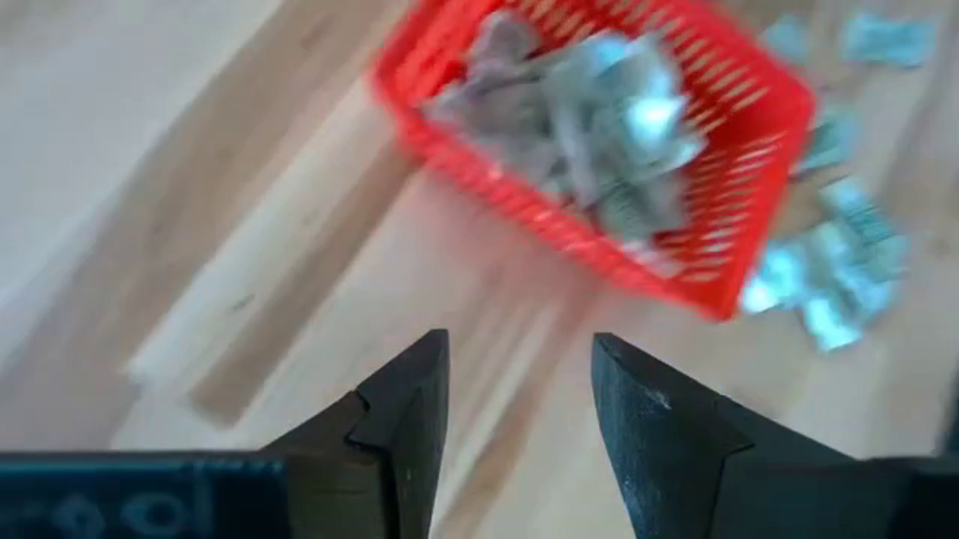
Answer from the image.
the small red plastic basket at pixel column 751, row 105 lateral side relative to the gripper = right
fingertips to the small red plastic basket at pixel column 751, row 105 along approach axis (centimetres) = 13.0
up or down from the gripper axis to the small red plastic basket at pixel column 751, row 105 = up
